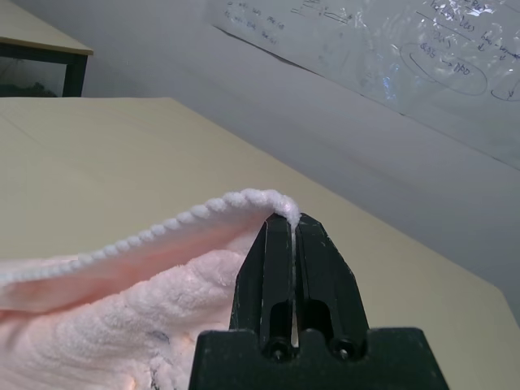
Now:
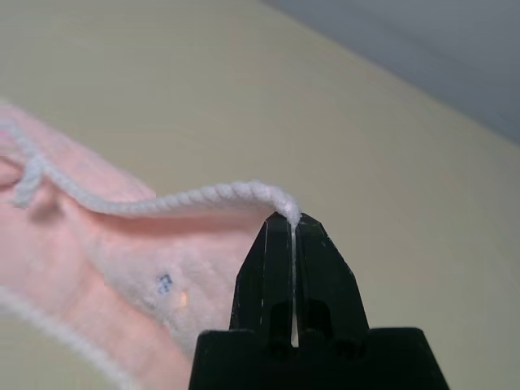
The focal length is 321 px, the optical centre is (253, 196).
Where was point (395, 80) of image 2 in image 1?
[371, 215]
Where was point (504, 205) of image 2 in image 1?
[482, 352]
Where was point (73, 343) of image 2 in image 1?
out of view
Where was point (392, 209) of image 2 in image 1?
hidden
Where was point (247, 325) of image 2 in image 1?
on the gripper
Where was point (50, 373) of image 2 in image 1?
out of view
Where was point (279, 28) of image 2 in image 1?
[268, 168]
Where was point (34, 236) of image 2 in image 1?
out of view
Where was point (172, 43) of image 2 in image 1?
[173, 189]
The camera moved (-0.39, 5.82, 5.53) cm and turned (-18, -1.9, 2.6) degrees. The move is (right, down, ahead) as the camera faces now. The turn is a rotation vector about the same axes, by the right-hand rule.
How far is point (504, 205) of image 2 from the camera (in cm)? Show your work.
Match in image 1: (482, 352)
Lens distortion: too large to triangulate
Estimated depth ≈ 56.1 cm
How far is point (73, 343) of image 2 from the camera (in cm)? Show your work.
Match in image 1: out of view, so can't triangulate
Estimated depth ≈ 19.3 cm
